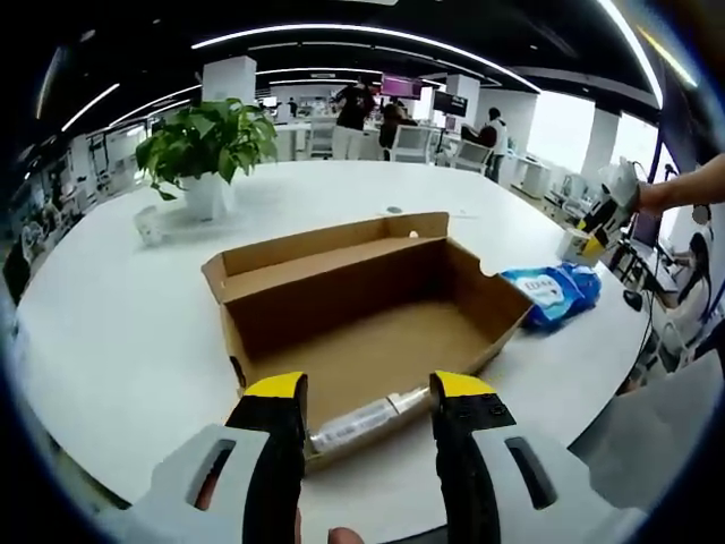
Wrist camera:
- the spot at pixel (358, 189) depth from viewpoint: 0.70 metres
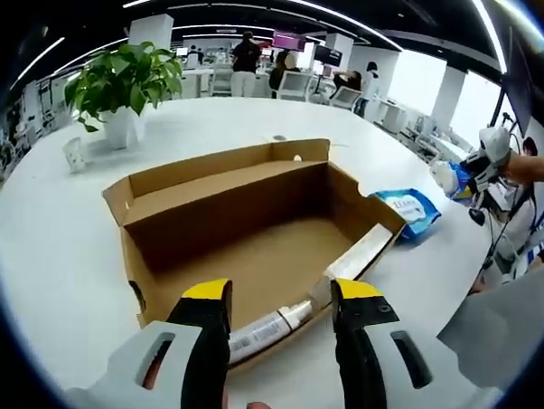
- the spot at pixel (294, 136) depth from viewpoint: 0.57 metres
